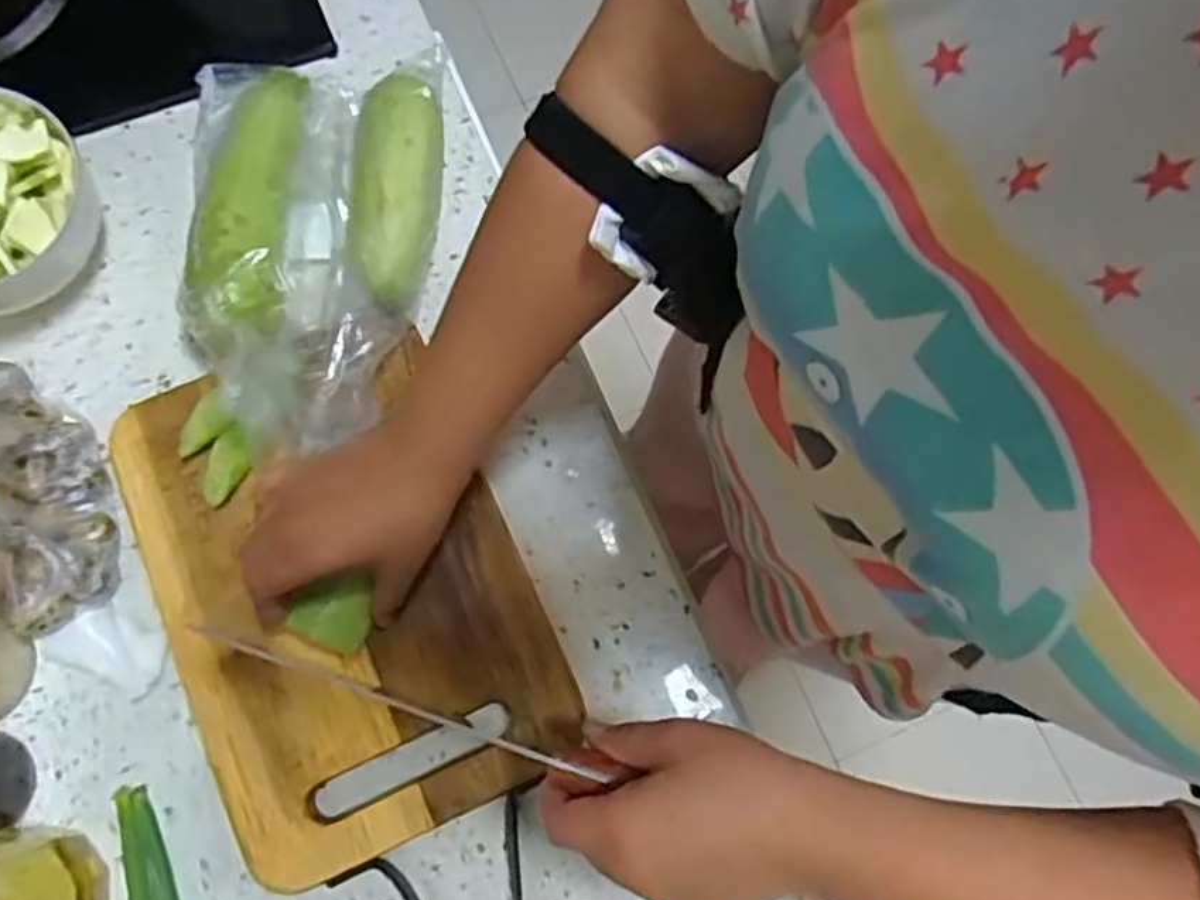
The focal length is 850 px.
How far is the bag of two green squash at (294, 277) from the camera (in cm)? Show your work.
Edge pixels: (326, 79), (286, 454)
Real size ≈ 23.8 cm
Size in pixels = √((326 - 286)² + (454 - 79)²) = 377 px
Depth = focal length · real size / size in pixels = 850 · 23.8 / 377 = 53.7 cm
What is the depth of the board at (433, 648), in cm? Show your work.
Edge pixels: (205, 377), (384, 856)
Real size ≈ 30.5 cm
Size in pixels = √((384 - 205)² + (856 - 377)²) = 511 px
Depth = focal length · real size / size in pixels = 850 · 30.5 / 511 = 50.7 cm
